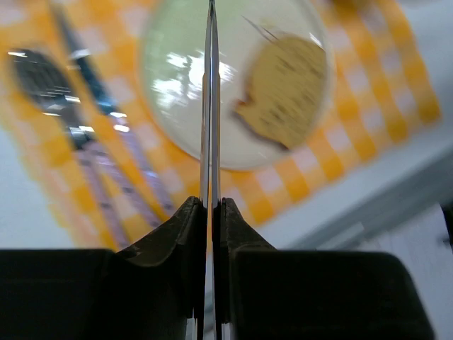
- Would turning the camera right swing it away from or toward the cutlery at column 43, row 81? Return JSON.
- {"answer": "away from"}
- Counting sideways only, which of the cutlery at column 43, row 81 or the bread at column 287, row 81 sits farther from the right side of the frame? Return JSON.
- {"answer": "the cutlery"}
